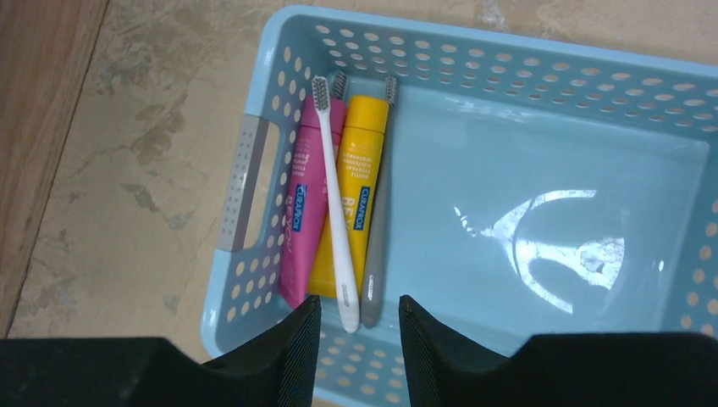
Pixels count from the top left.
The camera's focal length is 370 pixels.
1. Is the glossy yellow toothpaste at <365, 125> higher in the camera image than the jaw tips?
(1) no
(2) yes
(2) yes
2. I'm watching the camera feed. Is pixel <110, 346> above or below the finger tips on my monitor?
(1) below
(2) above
(1) below
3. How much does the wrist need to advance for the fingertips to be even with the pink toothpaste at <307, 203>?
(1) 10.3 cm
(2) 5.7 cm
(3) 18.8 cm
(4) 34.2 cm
(1) 10.3 cm
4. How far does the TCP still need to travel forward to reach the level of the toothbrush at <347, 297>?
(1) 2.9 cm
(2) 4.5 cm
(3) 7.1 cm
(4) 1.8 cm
(3) 7.1 cm
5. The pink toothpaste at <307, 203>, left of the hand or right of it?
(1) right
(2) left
(2) left
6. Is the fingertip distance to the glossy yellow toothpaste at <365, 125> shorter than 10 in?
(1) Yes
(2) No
(1) Yes
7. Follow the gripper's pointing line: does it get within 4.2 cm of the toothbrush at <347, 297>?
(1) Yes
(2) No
(2) No
